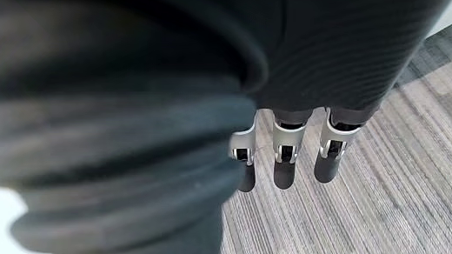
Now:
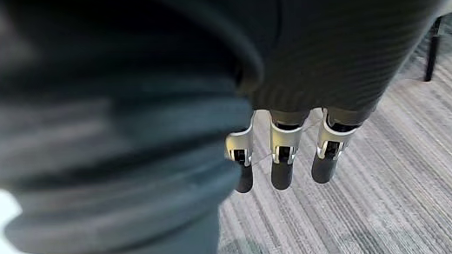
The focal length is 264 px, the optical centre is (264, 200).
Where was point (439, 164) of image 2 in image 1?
[344, 200]
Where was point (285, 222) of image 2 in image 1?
hidden
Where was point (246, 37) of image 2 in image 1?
on the gripper
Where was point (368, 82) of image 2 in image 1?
on the gripper
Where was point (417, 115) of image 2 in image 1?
hidden
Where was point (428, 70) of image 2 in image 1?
hidden
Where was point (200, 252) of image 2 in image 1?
on the gripper
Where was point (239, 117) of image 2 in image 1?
on the gripper
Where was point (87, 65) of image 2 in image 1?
on the gripper
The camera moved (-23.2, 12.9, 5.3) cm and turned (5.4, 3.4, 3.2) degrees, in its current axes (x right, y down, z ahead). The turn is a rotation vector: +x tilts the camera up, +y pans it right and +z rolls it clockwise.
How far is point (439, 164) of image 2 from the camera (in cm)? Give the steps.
In image 1: (344, 200)
Lens distortion: small
Without the rotation = (344, 200) rotated by (-5.4, -3.4, -3.2) degrees = (328, 221)
Parallax in x = 328 − 439 = -111 px
Pixels from centre = 328 − 264 = 64 px
Depth = (focal length × move right − pixels from centre × move ahead) / parallax = (264 × (-23.2) − 64 × 5.3) / (-111) = (-6124.8 − 339.2) / (-111) = -6464 / (-111) = 58.2 cm
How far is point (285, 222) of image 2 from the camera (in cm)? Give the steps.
In image 1: hidden, so can't triangulate
Depth by eye ≈ 66.7 cm
